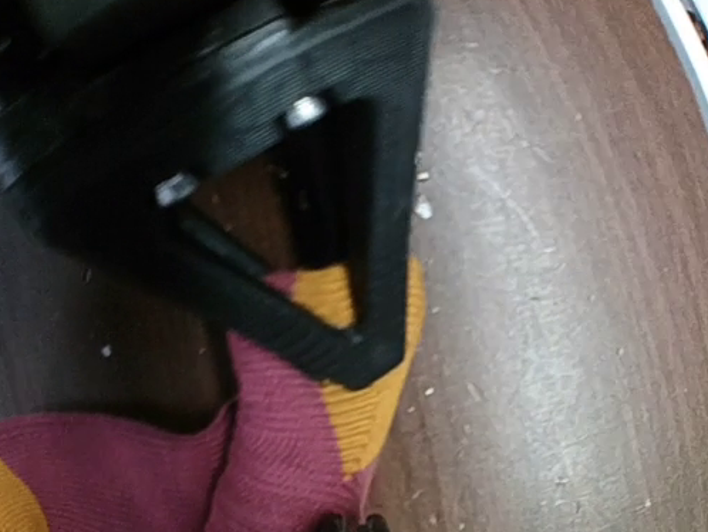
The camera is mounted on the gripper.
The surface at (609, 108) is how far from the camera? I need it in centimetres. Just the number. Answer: 12.8
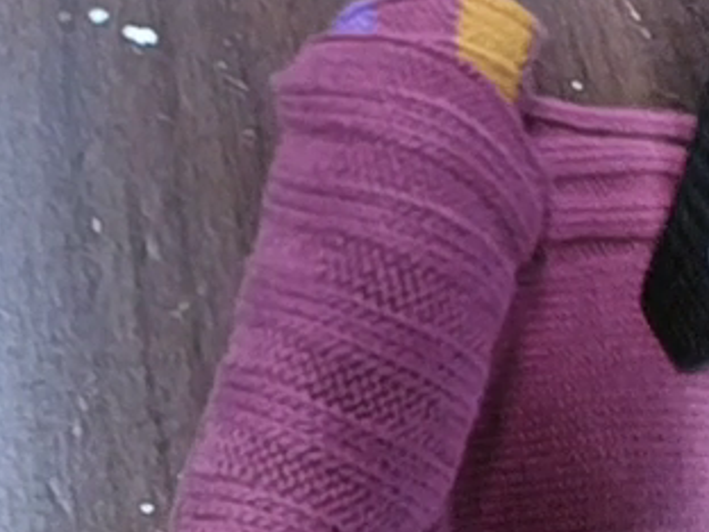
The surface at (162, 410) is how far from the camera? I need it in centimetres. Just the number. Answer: 10.2
